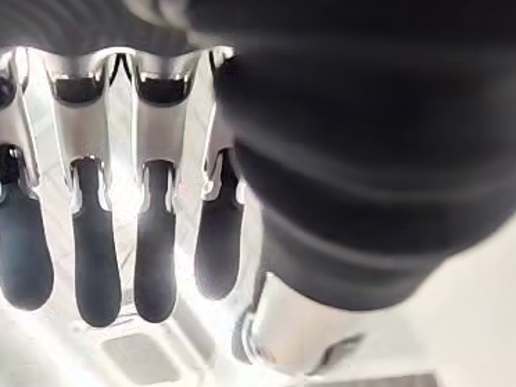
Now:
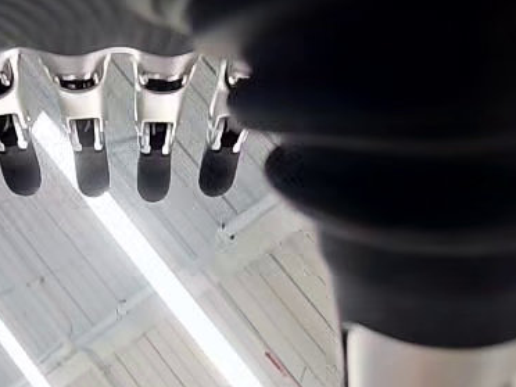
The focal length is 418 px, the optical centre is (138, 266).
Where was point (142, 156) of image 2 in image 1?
moved
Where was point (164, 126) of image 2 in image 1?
moved
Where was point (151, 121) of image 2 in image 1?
moved
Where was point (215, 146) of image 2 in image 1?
moved
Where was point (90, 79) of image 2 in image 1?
on the gripper
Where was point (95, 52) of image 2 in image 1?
on the gripper
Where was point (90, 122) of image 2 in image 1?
moved
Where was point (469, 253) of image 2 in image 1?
on the gripper
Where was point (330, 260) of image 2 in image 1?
on the gripper
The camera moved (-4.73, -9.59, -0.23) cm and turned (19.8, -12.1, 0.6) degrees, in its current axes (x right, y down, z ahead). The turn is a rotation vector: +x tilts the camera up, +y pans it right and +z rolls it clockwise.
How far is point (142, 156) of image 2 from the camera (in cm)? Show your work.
In image 1: it moved, so can't triangulate
Estimated depth ≈ 15.7 cm
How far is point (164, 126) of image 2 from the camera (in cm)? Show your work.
In image 1: it moved, so can't triangulate
Estimated depth ≈ 14.2 cm
